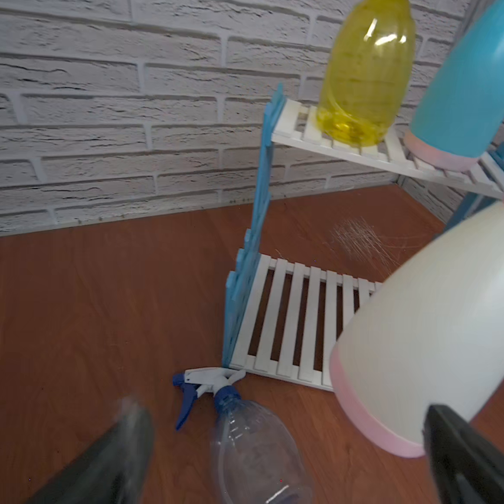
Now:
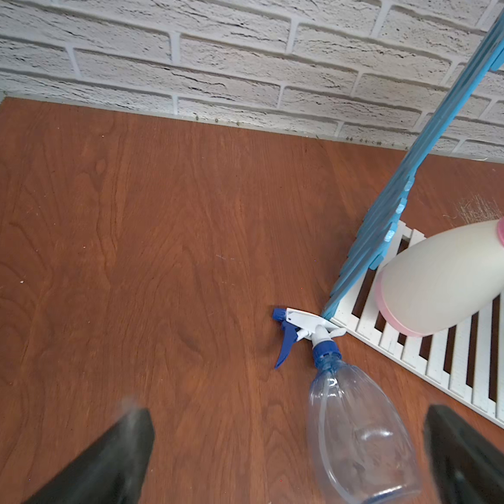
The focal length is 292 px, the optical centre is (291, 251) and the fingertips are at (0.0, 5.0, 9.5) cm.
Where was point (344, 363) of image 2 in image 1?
[242, 401]
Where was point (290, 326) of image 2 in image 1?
[189, 386]
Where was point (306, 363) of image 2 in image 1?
[211, 415]
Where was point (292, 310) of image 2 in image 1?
[190, 371]
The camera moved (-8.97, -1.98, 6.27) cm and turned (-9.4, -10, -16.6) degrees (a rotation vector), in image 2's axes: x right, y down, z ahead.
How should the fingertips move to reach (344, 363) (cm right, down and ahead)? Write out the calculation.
In image 1: (242, 401)
Lens distortion: small
With the camera's turn undone = (242, 401) rotated by (9.4, 10, 16.6) degrees = (264, 331)
Shift in x = 264 - 344 = -80 px
Pixels from centre = 264 - 291 = -27 px
Depth = (focal length * move right - pixels from centre * move ahead) / shift = (292 * (-8.97) - (-27) * 6.27) / (-80) = (-2619.24 - (-169.29)) / (-80) = -2449.95 / (-80) = 30.6 cm
Right of the camera ≈ 5.6 cm
Down from the camera ≈ 11.0 cm
Offset = (right, down, depth) - fingertips = (5.6, 11.0, 30.6) - (0.0, 5.0, 9.5) = (5.6, 6.0, 21.1) cm
If I closed now, would that point be between the fingertips? no
